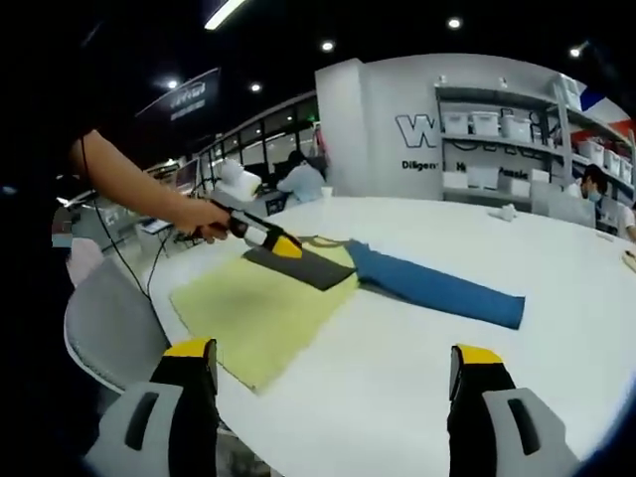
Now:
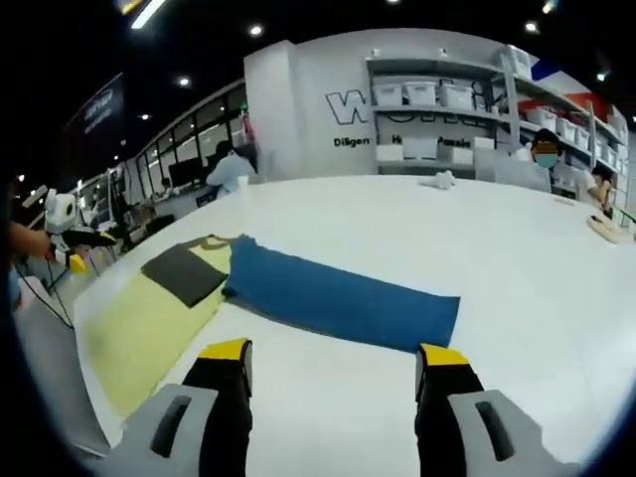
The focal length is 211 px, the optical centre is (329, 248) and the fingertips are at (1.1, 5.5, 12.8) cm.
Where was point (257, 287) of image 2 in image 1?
[387, 279]
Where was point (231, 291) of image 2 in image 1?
[367, 280]
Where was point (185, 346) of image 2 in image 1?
[329, 319]
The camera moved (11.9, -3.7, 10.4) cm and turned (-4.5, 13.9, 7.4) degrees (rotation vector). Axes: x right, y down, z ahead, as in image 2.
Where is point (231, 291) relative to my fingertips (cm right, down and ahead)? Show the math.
Same point in image 1: (367, 280)
Lens distortion: too large to triangulate
Depth by eye ≈ 26.9 cm
Right of the camera ≈ -13.8 cm
Down from the camera ≈ 6.1 cm
Offset = (right, down, depth) - fingertips = (-13.8, 6.1, 26.9) - (1.1, 5.5, 12.8) = (-14.9, 0.6, 14.1) cm
Is that point where the fingertips would close? no
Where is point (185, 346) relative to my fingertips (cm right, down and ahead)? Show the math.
Same point in image 1: (329, 319)
Lens distortion: too large to triangulate
Depth by eye ≈ 19.5 cm
Right of the camera ≈ -17.9 cm
Down from the camera ≈ 12.1 cm
Offset = (right, down, depth) - fingertips = (-17.9, 12.1, 19.5) - (1.1, 5.5, 12.8) = (-19.0, 6.6, 6.7) cm
Is that point where the fingertips would close? no
